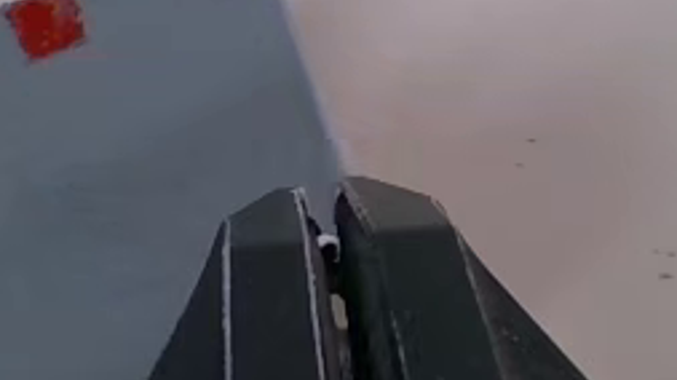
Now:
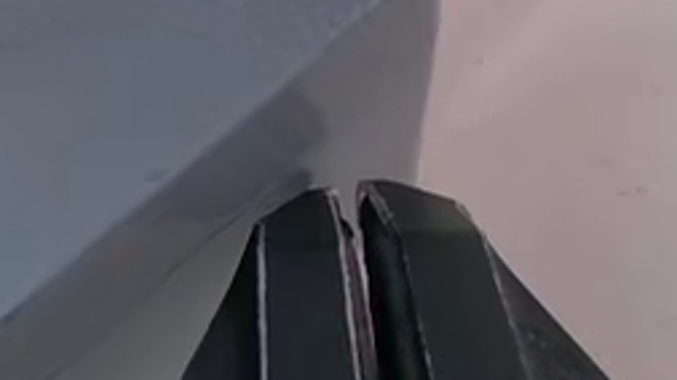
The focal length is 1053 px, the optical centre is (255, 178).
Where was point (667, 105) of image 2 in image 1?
[656, 375]
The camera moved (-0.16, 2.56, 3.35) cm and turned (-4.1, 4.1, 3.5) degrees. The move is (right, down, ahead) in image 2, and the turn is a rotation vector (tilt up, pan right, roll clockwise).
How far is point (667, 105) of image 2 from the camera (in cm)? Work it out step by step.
In image 1: (656, 375)
Lens distortion: small
Without the rotation = (656, 375) rotated by (4.1, -4.1, -3.5) degrees = (577, 272)
Parallax in y = 272 - 105 = 167 px
Pixels from centre = 272 - 178 = 94 px
Depth = (focal length × move down - pixels from centre × move ahead) / parallax = (1053 × 2.56 - 94 × 3.35) / 167 = (2695.68 - 314.9) / 167 = 2380.78 / 167 = 14.3 cm
